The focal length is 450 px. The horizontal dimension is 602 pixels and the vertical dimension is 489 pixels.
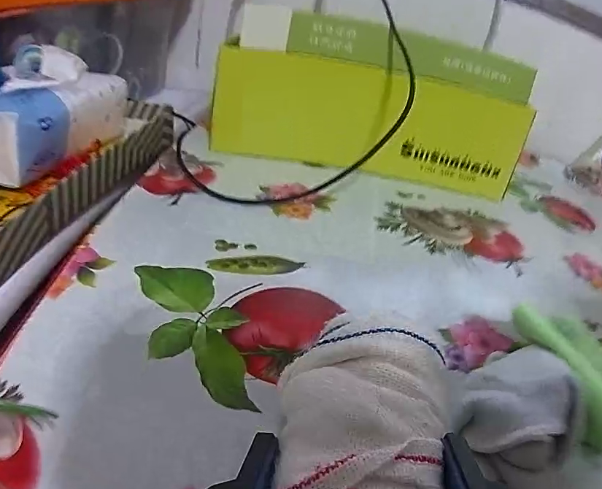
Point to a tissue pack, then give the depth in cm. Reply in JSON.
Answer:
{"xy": [44, 127], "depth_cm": 29.4}

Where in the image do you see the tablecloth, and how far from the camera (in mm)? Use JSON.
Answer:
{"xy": [358, 251], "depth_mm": 286}

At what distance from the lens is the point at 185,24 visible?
0.530 m

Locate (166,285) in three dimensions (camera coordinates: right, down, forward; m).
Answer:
(-0.074, 0.020, 0.238)

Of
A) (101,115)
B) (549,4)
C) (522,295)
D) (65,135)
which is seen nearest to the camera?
(522,295)

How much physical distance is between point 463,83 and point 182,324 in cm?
28.4

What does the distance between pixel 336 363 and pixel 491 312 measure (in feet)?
0.568

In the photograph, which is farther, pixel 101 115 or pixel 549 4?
pixel 549 4

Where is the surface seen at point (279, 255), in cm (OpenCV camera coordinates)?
(-1.3, 0.7, 27.1)

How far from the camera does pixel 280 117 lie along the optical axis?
36.8 cm

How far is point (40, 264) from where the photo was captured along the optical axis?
251mm

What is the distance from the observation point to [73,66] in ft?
1.140

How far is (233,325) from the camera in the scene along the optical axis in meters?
0.219

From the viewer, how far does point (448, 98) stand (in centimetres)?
34.5

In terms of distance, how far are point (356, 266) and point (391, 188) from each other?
0.406 feet

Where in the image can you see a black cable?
(412,89)

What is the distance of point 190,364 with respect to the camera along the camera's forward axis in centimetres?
19.5

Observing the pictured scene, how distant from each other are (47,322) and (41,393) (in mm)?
44

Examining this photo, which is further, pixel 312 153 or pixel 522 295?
pixel 312 153

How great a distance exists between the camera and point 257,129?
376 mm
